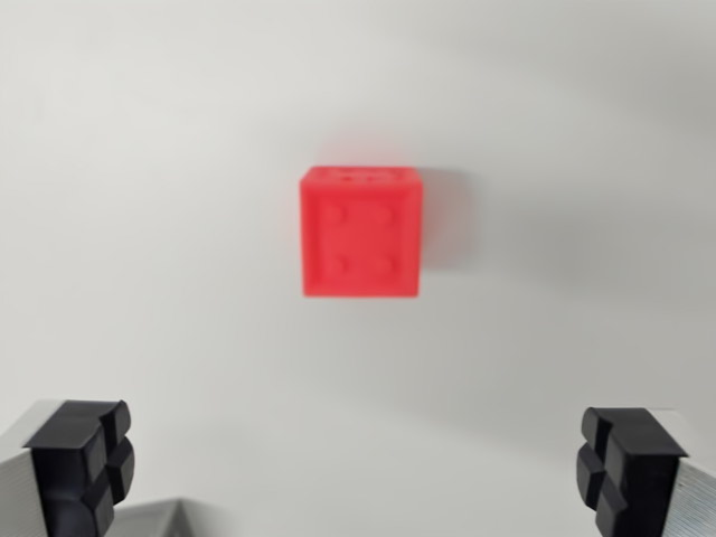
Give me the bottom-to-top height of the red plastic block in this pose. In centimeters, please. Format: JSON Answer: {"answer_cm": 5.3}
